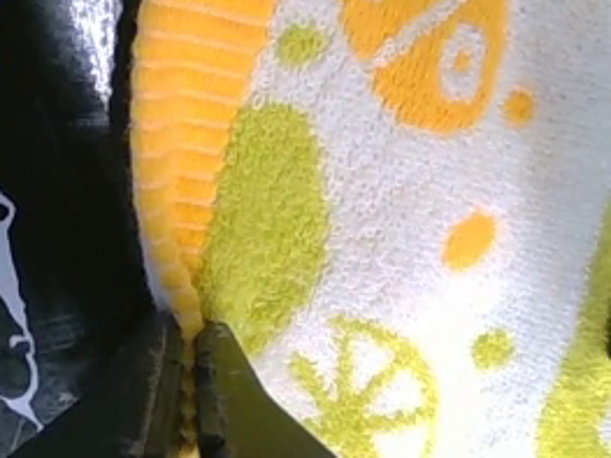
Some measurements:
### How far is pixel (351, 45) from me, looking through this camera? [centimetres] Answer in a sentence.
Pixel (351, 45) is at a depth of 13.5 centimetres.

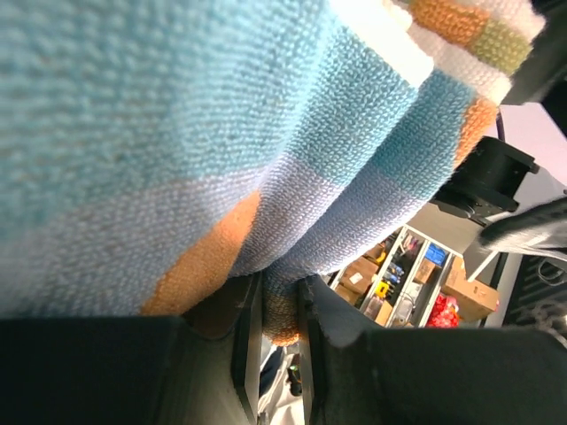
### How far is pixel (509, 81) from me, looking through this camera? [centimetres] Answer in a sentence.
Pixel (509, 81) is at a depth of 8.6 centimetres.

